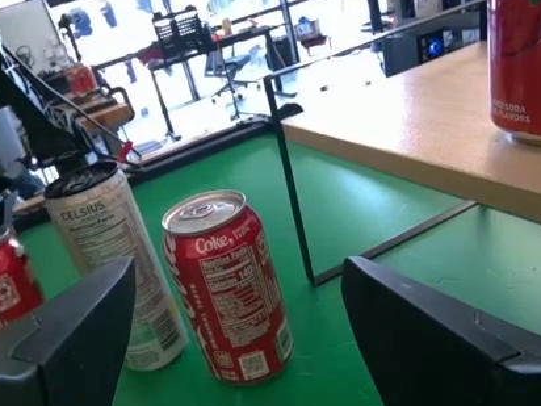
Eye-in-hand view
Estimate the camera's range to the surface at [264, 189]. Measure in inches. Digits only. 23.3
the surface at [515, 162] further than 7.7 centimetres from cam yep
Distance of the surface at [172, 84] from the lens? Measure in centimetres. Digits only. 317.9
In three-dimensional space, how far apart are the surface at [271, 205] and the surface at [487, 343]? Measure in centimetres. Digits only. 47.5
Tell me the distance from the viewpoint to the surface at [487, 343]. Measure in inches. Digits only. 2.7
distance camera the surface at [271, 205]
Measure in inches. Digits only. 21.3
